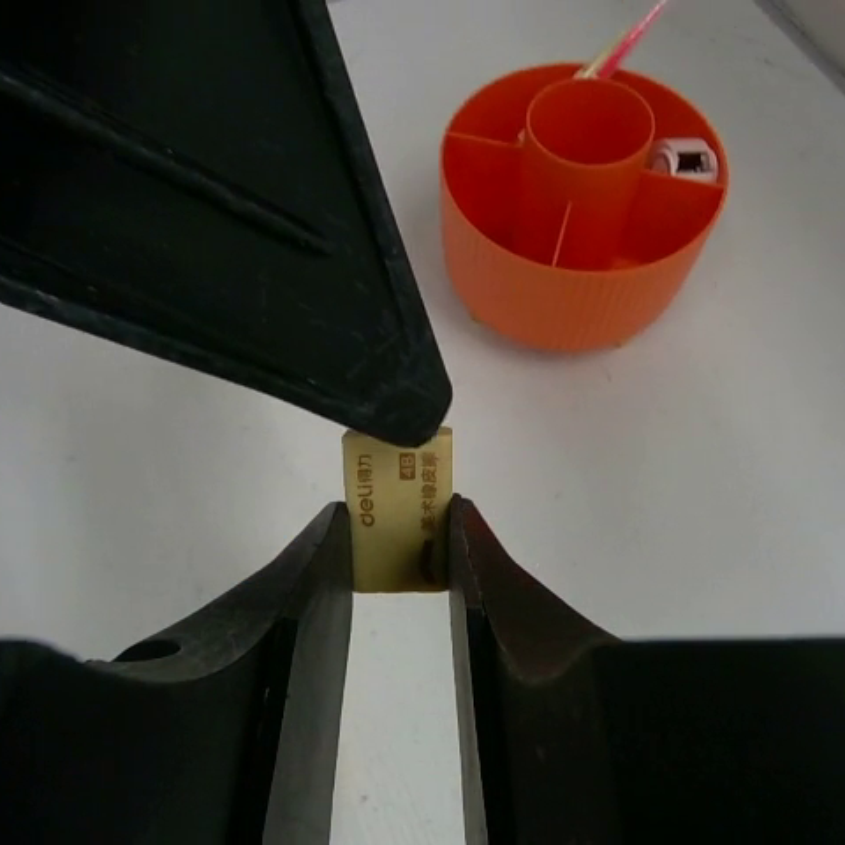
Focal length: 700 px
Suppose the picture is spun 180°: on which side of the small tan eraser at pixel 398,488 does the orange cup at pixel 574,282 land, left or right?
left
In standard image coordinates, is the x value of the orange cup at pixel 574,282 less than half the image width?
no
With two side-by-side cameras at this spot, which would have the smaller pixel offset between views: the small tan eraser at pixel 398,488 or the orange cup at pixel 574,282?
the orange cup
